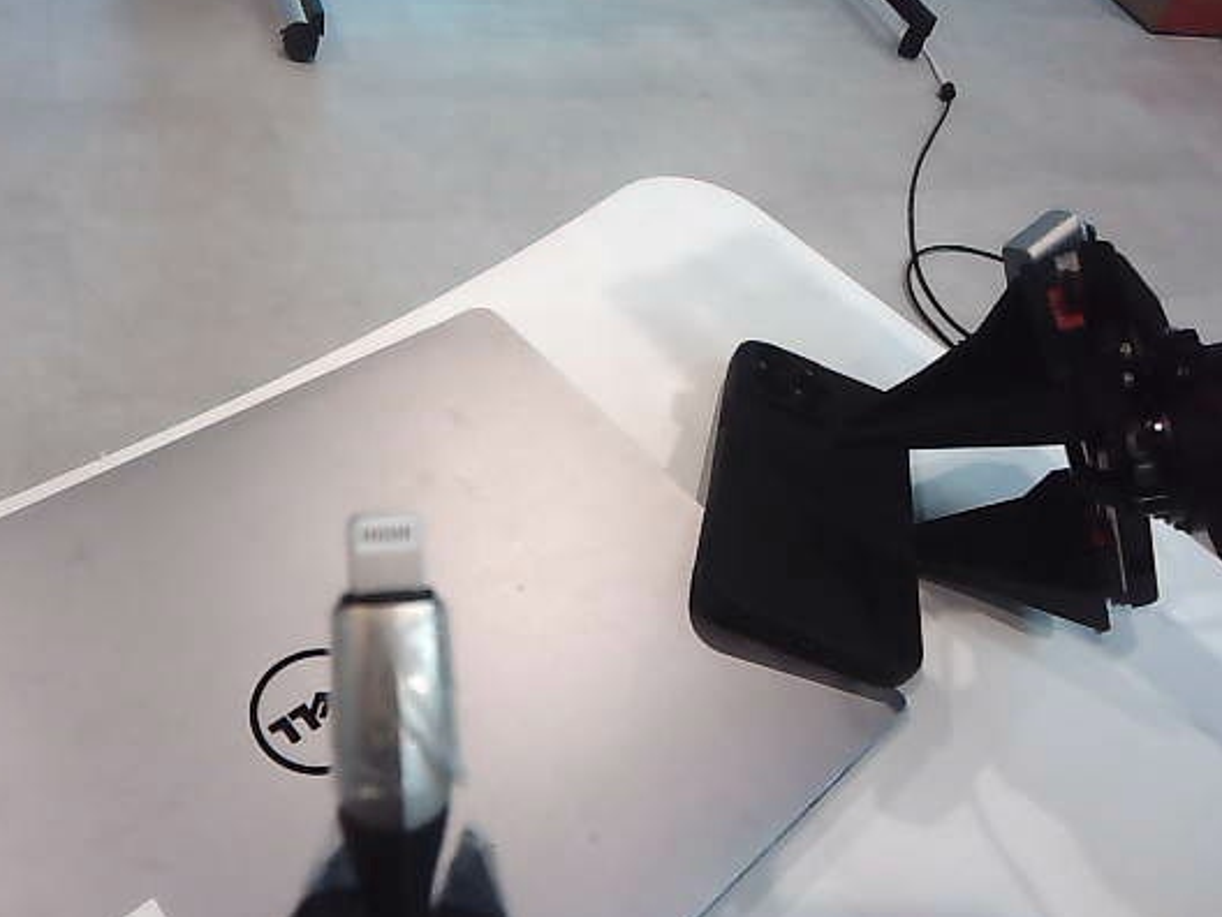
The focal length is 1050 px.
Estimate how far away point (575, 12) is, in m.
2.119
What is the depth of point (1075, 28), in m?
2.483
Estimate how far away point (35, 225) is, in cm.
145.2
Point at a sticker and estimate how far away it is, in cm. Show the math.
Pixel: (292, 693)
Opposite edges: (290, 656), (290, 769)
Size in pixels = 769 - 656 = 113 px
Physical size: about 3.5 cm
Depth = focal length * physical size / size in pixels = 1050 * 3.5 / 113 = 32.5 cm
